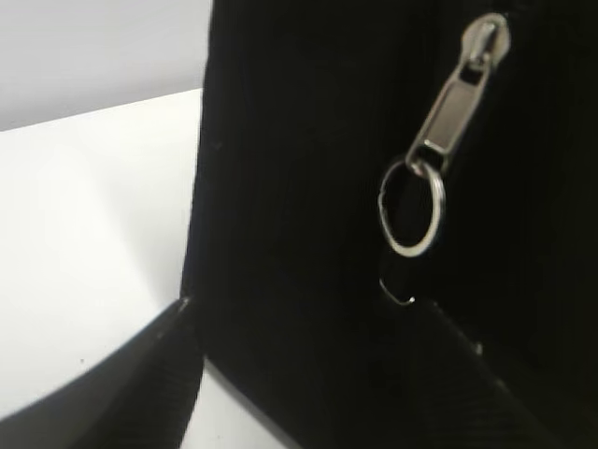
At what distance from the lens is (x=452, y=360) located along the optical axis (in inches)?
3.69

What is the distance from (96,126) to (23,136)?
0.140ft

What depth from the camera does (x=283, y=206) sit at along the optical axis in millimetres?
129

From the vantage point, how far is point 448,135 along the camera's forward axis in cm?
10.3

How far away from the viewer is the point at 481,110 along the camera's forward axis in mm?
99

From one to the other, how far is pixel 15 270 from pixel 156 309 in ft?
0.219

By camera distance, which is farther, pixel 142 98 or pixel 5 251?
pixel 142 98

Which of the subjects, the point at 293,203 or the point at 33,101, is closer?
the point at 293,203

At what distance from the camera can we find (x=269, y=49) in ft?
0.374

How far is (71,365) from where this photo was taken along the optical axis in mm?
168

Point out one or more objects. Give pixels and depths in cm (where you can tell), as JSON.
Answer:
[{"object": "zipper", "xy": [458, 104], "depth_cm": 10.0}, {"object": "small metal ring", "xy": [411, 209]}]

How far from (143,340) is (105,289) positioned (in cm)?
11.7

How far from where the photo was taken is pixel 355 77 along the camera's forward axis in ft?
0.358

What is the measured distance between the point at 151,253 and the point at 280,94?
12.8cm

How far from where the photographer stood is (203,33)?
0.373 metres

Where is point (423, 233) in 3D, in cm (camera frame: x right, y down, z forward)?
(3.1, 0.6, 11.3)

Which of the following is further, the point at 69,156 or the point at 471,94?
the point at 69,156

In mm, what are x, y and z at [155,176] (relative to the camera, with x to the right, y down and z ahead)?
(-83, -19, 266)
